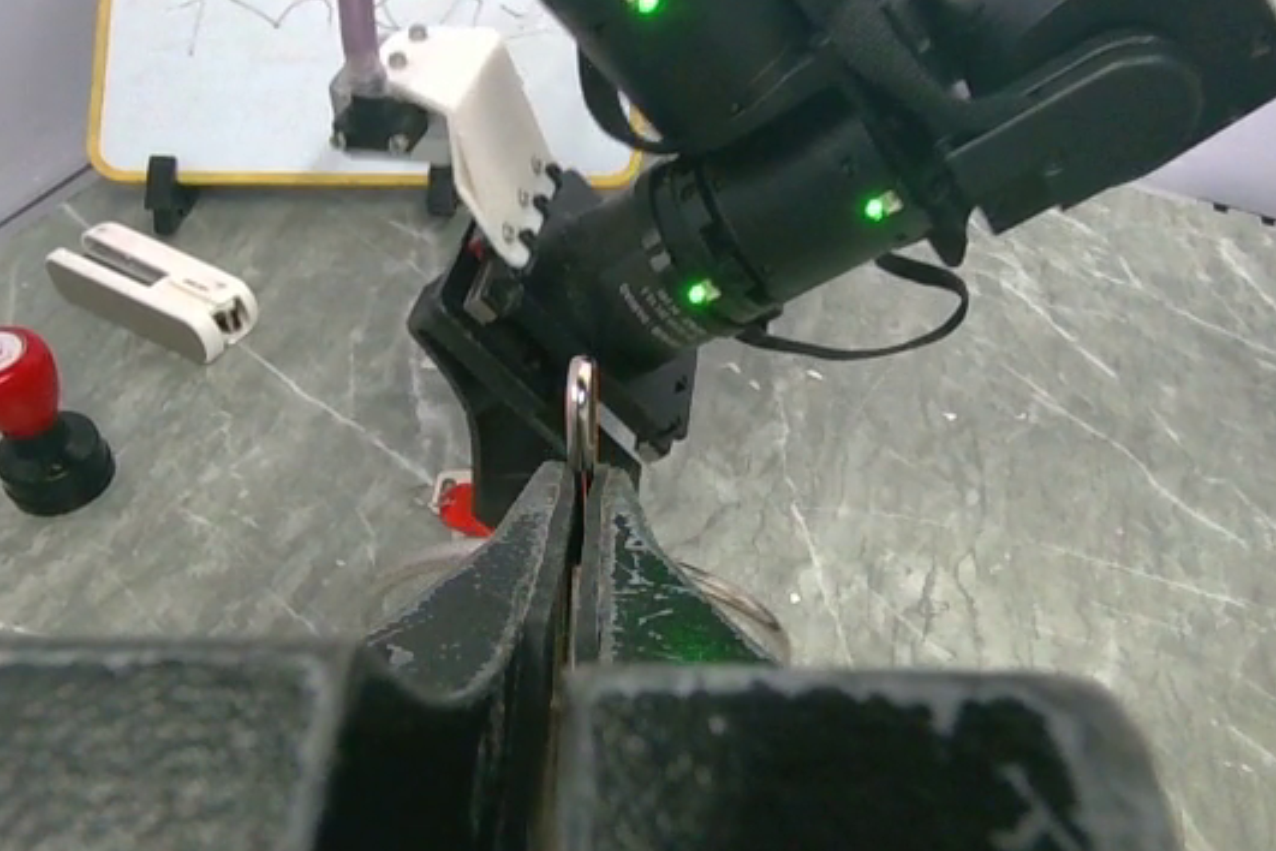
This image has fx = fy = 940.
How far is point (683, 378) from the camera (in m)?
0.330
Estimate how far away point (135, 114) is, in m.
0.504
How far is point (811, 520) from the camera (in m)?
0.403
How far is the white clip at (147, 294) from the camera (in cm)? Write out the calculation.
Physical size ≈ 4.4 cm
Edge pixels: (131, 331), (170, 248)
Apparent size = √((170 − 131)² + (331 − 248)²) = 92 px
Distance from the camera = focal length × physical size ÷ apparent size = 940 × 4.4 ÷ 92 = 45.0 cm
